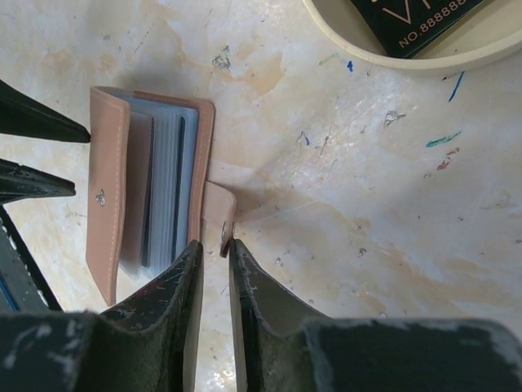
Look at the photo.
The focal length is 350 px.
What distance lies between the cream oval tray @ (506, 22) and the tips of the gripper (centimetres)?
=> ~12.6cm.
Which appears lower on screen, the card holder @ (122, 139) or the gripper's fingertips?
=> The gripper's fingertips.
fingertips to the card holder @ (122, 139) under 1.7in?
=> Nope.
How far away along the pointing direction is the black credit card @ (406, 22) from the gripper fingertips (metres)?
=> ~0.038m.
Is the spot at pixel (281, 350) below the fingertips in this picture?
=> Yep.
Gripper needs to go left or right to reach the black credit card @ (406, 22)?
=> Right.
